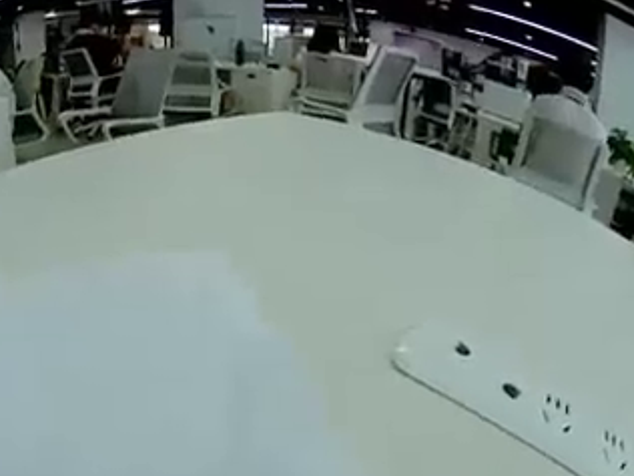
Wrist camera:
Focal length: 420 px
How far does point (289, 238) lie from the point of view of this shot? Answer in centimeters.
27.9 cm.
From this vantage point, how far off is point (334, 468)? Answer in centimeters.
12.5 cm.
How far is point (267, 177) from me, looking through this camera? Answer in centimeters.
39.7 cm.
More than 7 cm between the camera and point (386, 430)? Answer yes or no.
Yes.
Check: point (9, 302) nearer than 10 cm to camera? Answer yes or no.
No.
